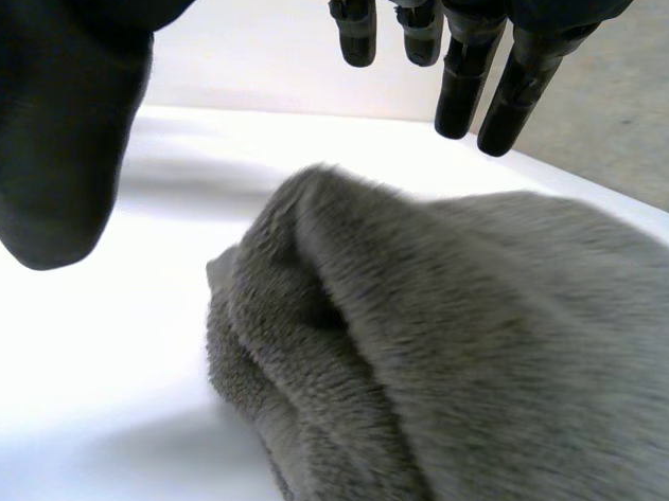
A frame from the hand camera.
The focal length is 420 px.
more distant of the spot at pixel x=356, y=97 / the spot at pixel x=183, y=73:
the spot at pixel x=356, y=97
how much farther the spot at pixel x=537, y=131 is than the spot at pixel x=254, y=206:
366 millimetres
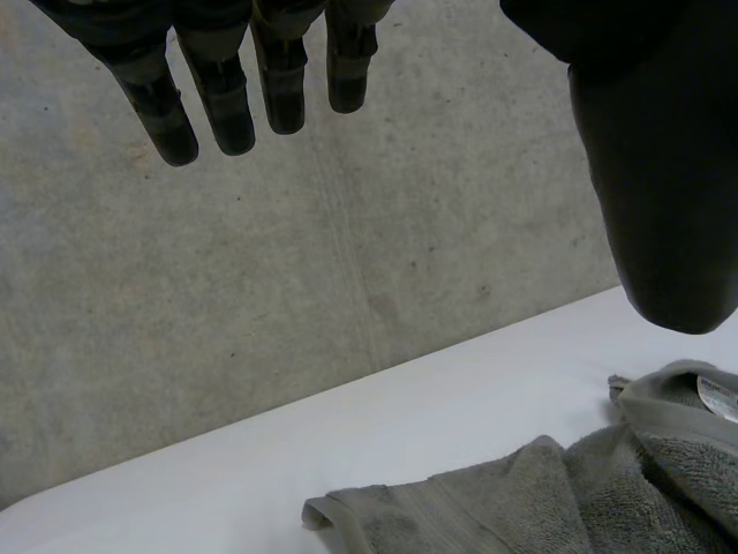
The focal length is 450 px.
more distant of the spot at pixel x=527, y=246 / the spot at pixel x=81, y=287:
the spot at pixel x=527, y=246
